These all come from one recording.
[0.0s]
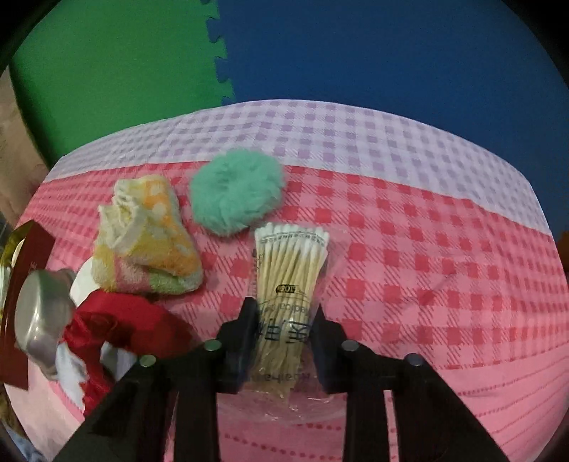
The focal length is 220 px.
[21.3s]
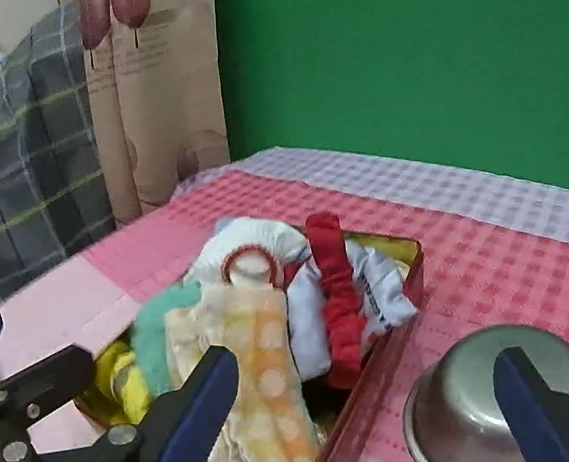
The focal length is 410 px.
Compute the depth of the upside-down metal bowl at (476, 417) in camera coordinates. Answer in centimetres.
17.7 cm
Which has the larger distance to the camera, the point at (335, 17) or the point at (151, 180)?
the point at (151, 180)
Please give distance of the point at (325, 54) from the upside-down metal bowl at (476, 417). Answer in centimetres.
59.8 cm
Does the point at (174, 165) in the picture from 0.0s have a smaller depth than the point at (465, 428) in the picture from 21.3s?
no
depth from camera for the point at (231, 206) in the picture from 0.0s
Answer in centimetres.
14.7 cm
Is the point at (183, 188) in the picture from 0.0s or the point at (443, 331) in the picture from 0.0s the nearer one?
the point at (443, 331) in the picture from 0.0s
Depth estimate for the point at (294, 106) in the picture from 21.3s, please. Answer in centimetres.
72.6 cm
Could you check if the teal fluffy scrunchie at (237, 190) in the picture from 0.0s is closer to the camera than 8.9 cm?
no
